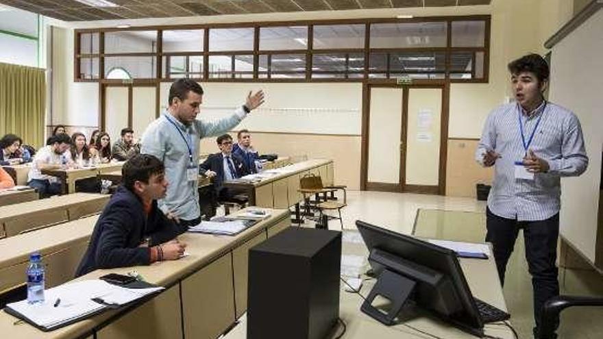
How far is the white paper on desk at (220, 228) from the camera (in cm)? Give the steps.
Edge pixels: (188, 228), (246, 228)
Actual size ≈ 33.7 cm
Size in pixels = 246 - 188 = 58 px
Focal length ≈ 500 px
Depth = focal length * actual size / size in pixels = 500 * 33.7 / 58 = 290.5 cm
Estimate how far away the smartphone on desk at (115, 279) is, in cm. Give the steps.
Edge pixels: (100, 276), (133, 281)
Actual size ≈ 12.7 cm
Size in pixels = sqrt((133 - 100)^2 + (281 - 276)^2) = 33 px
Depth = focal length * actual size / size in pixels = 500 * 12.7 / 33 = 192.4 cm
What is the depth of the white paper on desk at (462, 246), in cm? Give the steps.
Edge pixels: (424, 240), (490, 246)
Actual size ≈ 31.6 cm
Size in pixels = sqrt((490 - 424)^2 + (246 - 240)^2) = 66 px
Depth = focal length * actual size / size in pixels = 500 * 31.6 / 66 = 239.4 cm
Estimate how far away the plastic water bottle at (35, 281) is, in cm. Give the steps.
Edge pixels: (35, 252), (35, 303)
Actual size ≈ 16.9 cm
Size in pixels = 303 - 252 = 51 px
Depth = focal length * actual size / size in pixels = 500 * 16.9 / 51 = 165.7 cm
